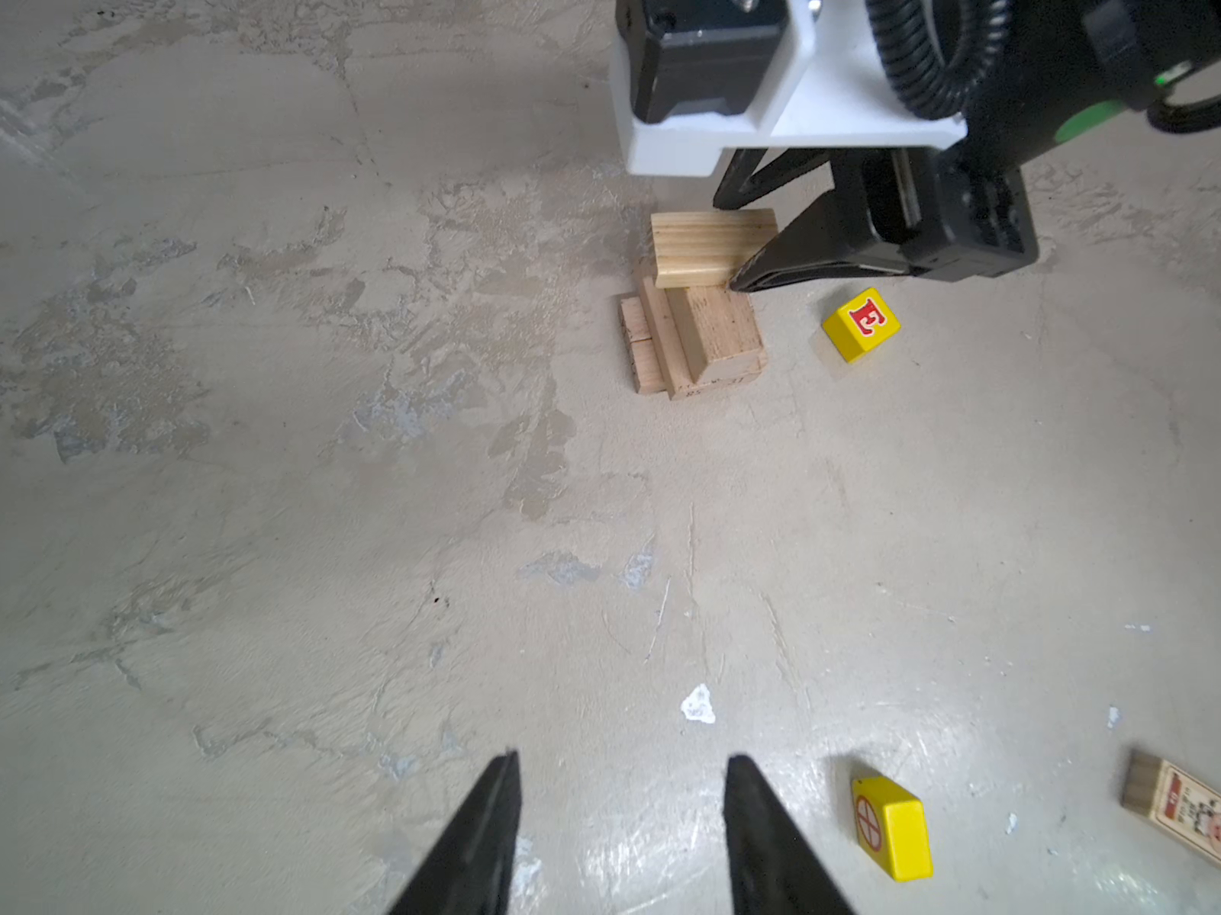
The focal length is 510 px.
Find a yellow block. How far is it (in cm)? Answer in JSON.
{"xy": [889, 808], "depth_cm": 23.0}
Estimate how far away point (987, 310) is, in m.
0.326
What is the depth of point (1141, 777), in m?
0.266
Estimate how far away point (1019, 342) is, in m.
0.323
